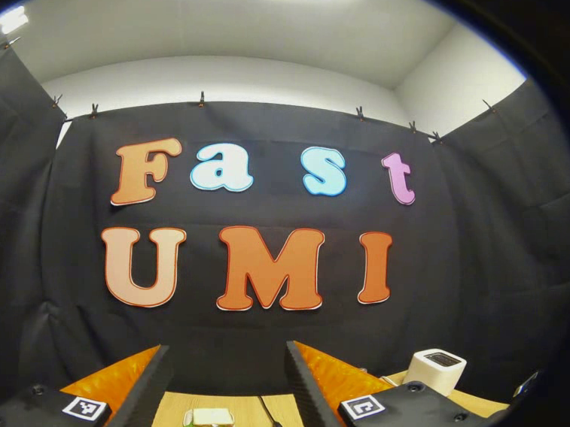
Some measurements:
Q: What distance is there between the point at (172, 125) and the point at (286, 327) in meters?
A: Roughly 0.988 m in a straight line.
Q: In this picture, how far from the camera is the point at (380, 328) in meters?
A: Close to 0.717 m.
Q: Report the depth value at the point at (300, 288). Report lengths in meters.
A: 0.734 m.
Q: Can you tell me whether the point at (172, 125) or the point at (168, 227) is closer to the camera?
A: The point at (168, 227).
